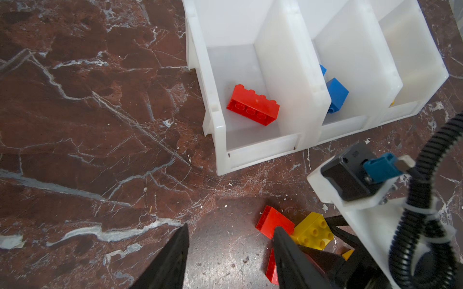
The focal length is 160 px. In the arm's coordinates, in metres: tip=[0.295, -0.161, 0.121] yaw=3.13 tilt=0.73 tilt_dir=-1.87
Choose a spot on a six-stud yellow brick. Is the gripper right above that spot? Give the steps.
Six-stud yellow brick: at (312, 235)
Where the gripper would land: (206, 209)
Gap right in the picture ~ 0.133 m
Gap up in the picture ~ -0.032 m
Picture right, in the arm's axes = (cos(yaw), sin(yaw)) = (cos(3.13), sin(3.13)) = (-1.000, 0.012)
Picture up, in the arm's axes = (-sin(yaw), cos(yaw)) = (-0.012, -1.000)
Move = gap right * picture right + gap up * picture up = 0.133 * (-1.000, 0.012) + (-0.032) * (-0.012, -1.000) = (-0.133, 0.034) m
Goal = tip + move = (0.295, -0.161) + (-0.133, 0.034) = (0.162, -0.127) m
Length of the move = sqrt((-0.133)**2 + 0.034**2) = 0.137 m
Lined up (within 0.02 m)? 0.137 >= 0.02, so no
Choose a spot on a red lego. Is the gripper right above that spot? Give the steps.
Red lego: at (249, 104)
Where the gripper would land: (206, 209)
Gap right in the picture ~ 0.047 m
Gap up in the picture ~ 0.119 m
Picture right, in the arm's axes = (cos(yaw), sin(yaw)) = (cos(3.13), sin(3.13)) = (-1.000, 0.012)
Picture up, in the arm's axes = (-sin(yaw), cos(yaw)) = (-0.012, -1.000)
Move = gap right * picture right + gap up * picture up = 0.047 * (-1.000, 0.012) + 0.119 * (-0.012, -1.000) = (-0.048, -0.118) m
Goal = tip + move = (0.295, -0.161) + (-0.048, -0.118) = (0.247, -0.279) m
Length of the move = sqrt((-0.048)**2 + (-0.118)**2) = 0.127 m
Lined up (within 0.02 m)? 0.127 >= 0.02, so no
